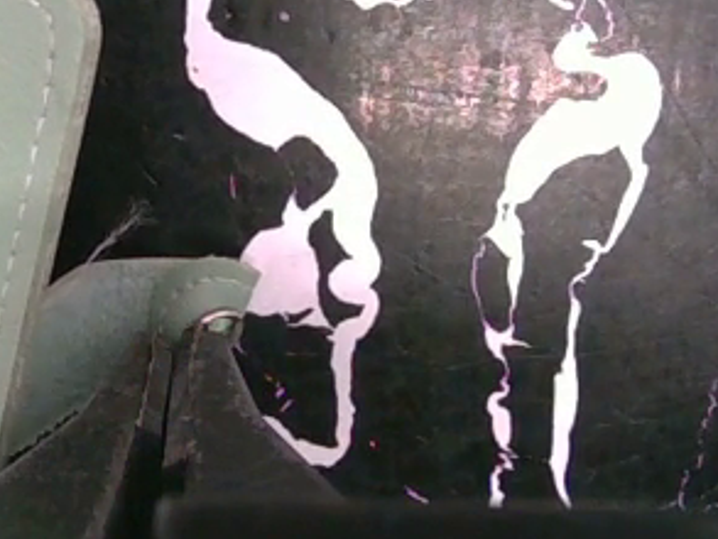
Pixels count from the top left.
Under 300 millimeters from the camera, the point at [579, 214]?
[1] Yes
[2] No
1
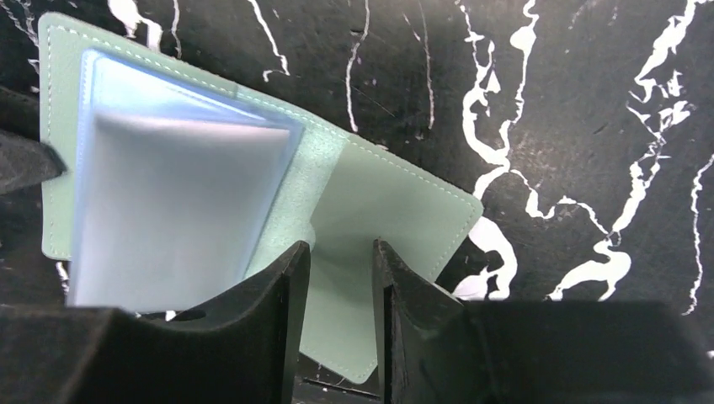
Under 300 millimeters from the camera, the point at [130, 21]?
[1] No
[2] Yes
2
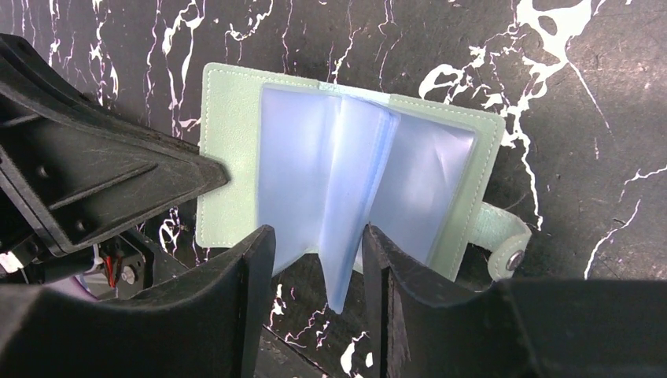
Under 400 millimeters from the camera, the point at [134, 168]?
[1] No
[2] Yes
2
